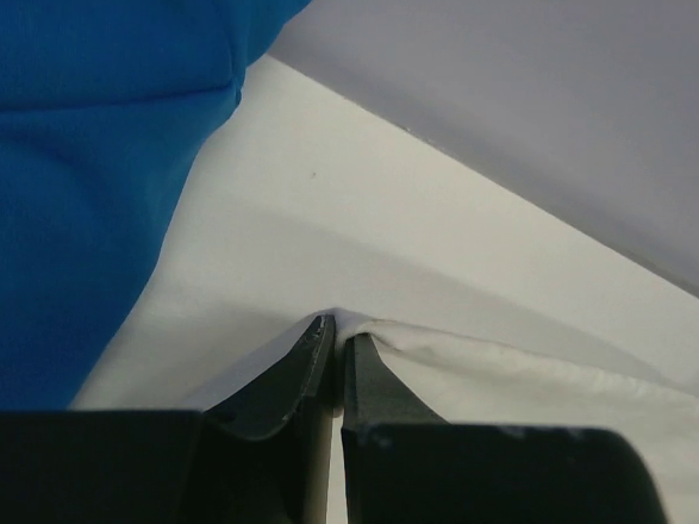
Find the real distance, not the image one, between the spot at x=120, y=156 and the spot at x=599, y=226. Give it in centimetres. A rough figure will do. 36 centimetres
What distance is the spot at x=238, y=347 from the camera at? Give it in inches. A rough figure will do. Approximately 9 inches.
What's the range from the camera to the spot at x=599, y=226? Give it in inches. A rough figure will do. It's about 15 inches away.
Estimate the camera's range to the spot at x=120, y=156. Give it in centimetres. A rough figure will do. Depth: 15 centimetres.
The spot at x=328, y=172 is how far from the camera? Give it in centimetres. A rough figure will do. It's roughly 27 centimetres from the lens.
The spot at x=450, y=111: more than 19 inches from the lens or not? no
